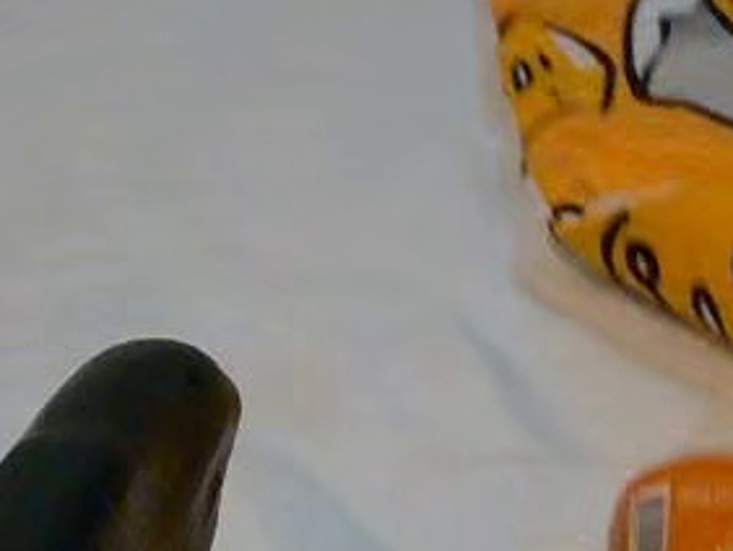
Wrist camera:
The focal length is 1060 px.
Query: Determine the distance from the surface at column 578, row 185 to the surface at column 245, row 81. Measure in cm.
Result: About 23.7 cm apart.
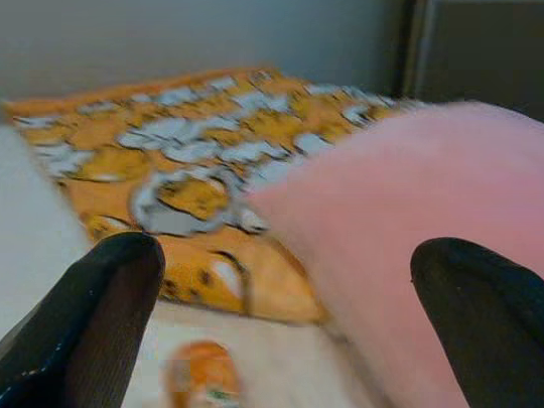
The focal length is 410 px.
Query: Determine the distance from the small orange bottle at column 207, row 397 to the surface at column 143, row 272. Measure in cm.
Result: About 21.7 cm apart.
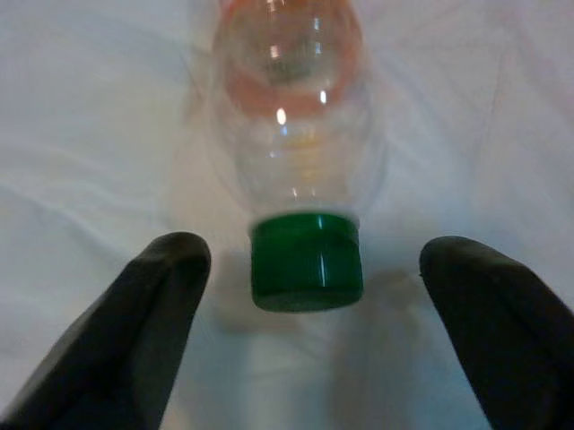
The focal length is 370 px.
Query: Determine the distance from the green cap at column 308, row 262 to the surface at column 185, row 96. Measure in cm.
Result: About 11.2 cm apart.
